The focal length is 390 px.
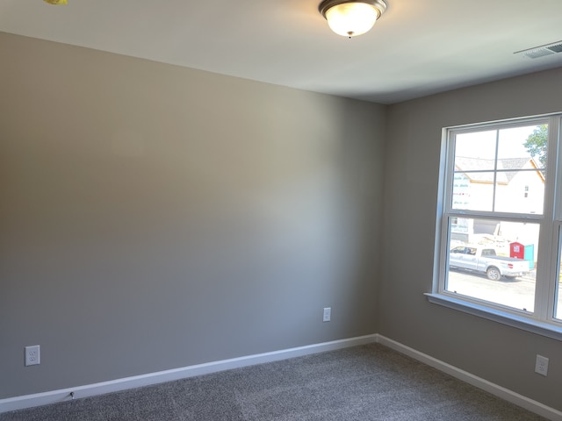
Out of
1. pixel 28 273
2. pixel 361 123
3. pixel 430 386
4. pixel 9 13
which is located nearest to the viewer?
pixel 9 13

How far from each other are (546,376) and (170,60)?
3388mm

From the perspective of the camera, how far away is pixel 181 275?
298cm

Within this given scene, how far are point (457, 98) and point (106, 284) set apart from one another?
3073 millimetres

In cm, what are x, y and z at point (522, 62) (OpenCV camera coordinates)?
(156, -96, 254)

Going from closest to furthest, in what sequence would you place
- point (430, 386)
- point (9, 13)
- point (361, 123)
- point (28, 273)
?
point (9, 13)
point (28, 273)
point (430, 386)
point (361, 123)

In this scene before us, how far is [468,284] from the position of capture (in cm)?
325

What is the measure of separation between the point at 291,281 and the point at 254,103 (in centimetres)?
155

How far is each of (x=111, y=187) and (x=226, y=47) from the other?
122 cm

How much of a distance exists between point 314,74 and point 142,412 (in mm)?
2634

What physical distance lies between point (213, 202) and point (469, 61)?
2.05 m

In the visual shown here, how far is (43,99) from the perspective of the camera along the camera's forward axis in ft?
8.18

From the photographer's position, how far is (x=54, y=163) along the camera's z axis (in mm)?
2535

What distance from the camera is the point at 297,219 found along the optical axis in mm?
3457

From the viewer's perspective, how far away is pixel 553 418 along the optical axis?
8.52 ft

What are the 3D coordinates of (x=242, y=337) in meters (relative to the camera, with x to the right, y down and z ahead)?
(-0.32, 1.05, 3.26)

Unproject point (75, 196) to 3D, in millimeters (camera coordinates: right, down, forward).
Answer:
(-1365, -90, 2600)

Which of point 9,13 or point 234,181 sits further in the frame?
point 234,181

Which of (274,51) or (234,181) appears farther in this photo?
(234,181)

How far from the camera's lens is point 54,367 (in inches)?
102

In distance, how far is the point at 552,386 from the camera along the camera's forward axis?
2629 millimetres

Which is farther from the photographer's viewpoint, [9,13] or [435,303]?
[435,303]

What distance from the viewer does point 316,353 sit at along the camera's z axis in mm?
3574
